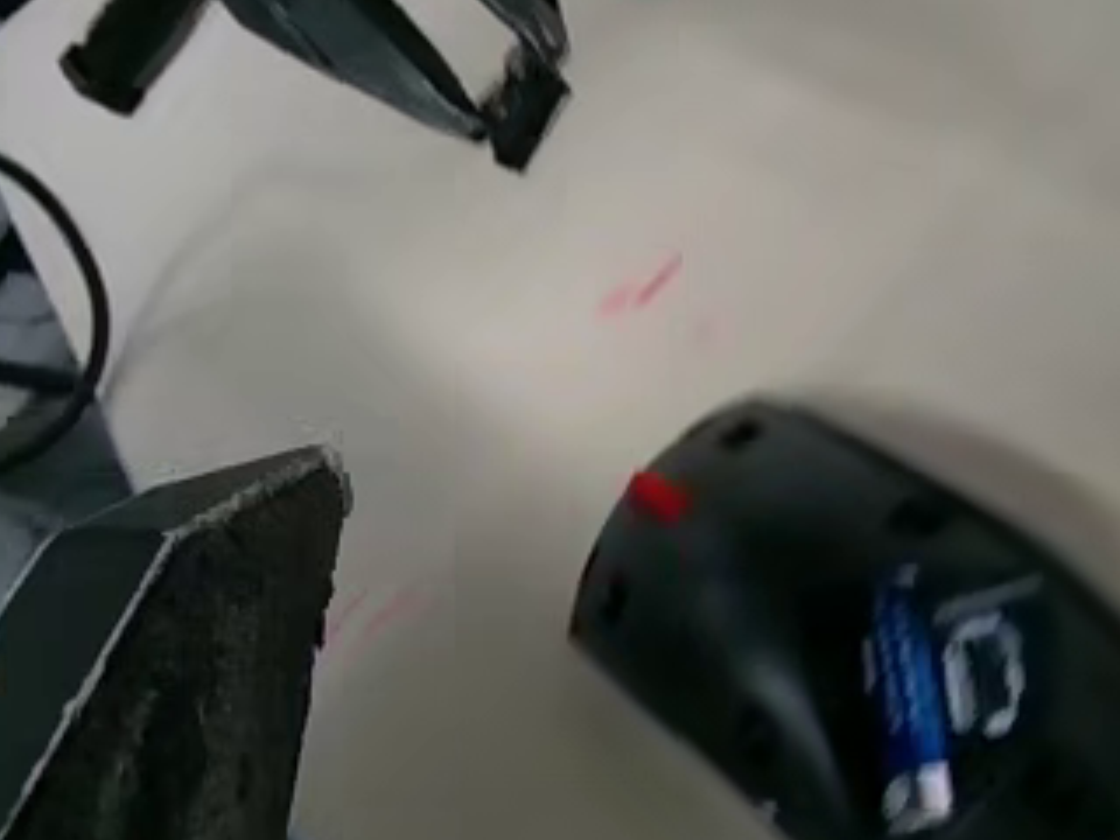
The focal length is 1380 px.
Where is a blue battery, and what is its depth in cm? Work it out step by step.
Position in the image: (901, 642)
Endpoints: (893, 577), (921, 827)
Size in the image = √((921 - 893)² + (827 - 577)²) = 252 px
Real size ≈ 3.7 cm
Depth = focal length · real size / size in the image = 1380 · 3.7 / 252 = 20.3 cm
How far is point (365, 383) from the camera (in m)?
0.35
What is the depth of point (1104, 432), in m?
0.23
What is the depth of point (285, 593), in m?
0.09
